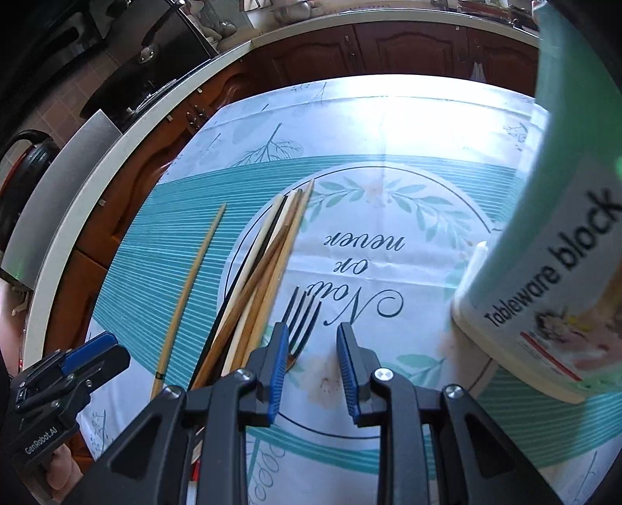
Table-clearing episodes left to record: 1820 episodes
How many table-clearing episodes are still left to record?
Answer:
1820 episodes
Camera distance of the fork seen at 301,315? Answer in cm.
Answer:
14.3
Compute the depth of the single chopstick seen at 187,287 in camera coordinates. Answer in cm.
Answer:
18.3
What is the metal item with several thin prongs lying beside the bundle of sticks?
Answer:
A fork
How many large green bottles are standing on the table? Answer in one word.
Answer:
One
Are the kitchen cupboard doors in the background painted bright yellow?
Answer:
No, the cupboard doors are reddish-brown.
